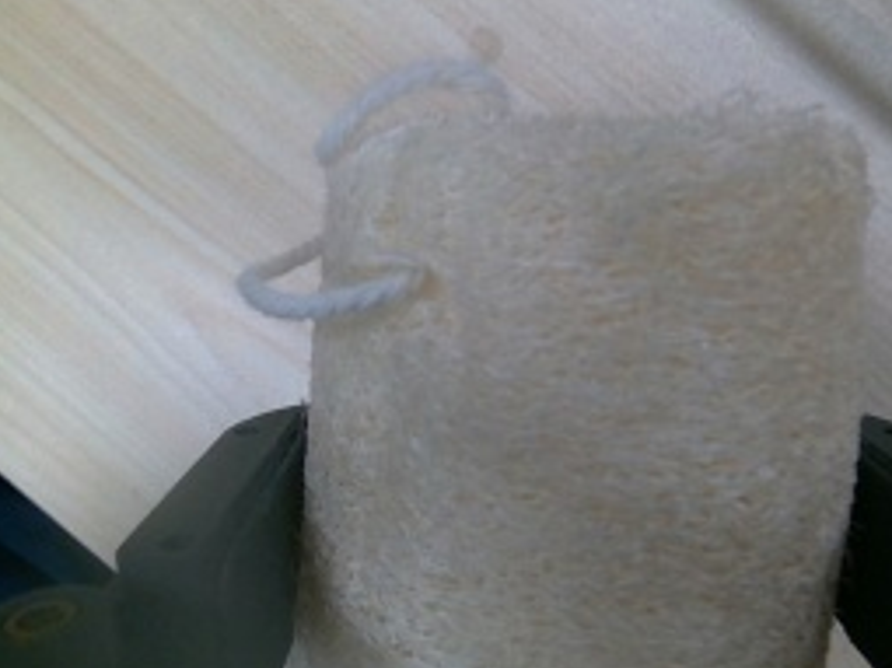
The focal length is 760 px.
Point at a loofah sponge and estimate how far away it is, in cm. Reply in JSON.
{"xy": [582, 498], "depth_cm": 6.7}
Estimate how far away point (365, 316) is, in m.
0.071
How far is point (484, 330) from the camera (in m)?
0.066
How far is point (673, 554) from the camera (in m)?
0.068
